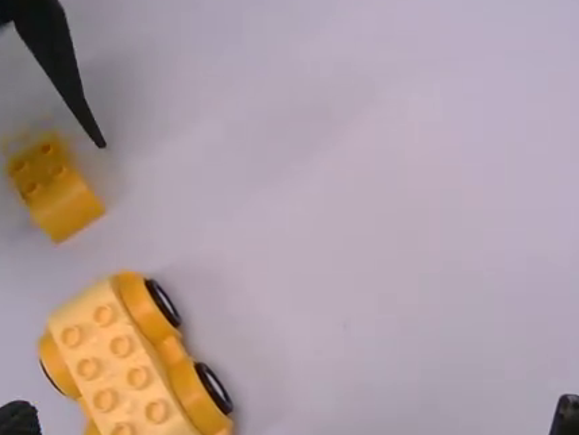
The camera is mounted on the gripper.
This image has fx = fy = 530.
Width of the yellow block at (62, 204) please. Answer: 31 mm
The yellow block at (62, 204) — how long is it? Answer: 52 mm
Depth reading at the yellow block at (62, 204)? Answer: 271 mm
